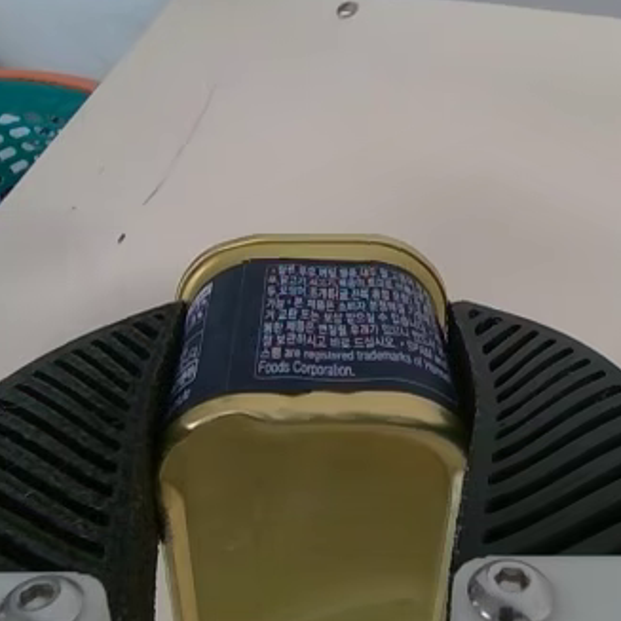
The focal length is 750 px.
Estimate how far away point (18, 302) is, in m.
0.474
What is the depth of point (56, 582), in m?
0.064
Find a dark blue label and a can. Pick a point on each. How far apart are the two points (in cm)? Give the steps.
Dark blue label: at (291, 325), depth ≈ 10.6 cm
Can: at (314, 466), depth ≈ 9.8 cm
Gap across the image ≈ 1.9 cm
Depth gap = 10.6 − 9.8 = 0.8 cm
Straight-line distance = √(gap across the image² + depth gap²) = √(1.9² + 0.8²) = 2.1 cm
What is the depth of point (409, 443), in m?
0.098
